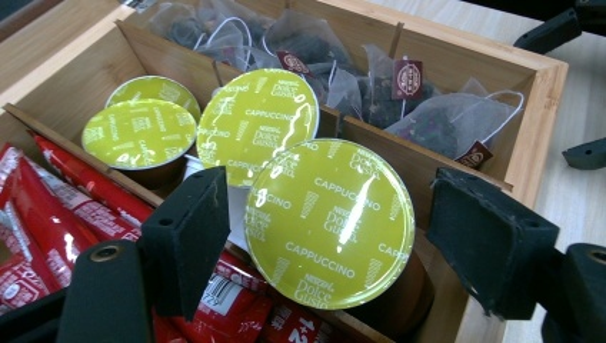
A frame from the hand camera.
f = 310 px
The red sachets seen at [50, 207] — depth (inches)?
4.3 in
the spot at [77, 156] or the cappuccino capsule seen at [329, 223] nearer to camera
The cappuccino capsule seen at [329, 223]
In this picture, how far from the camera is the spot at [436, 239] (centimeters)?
9.1 cm
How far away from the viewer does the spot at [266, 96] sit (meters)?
0.126 m
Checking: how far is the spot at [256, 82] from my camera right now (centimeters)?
13.0 cm
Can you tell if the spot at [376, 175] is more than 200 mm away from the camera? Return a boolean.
False
